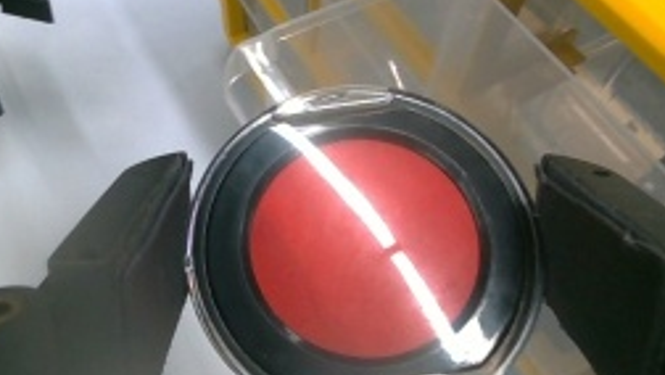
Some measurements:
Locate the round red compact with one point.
x=360, y=249
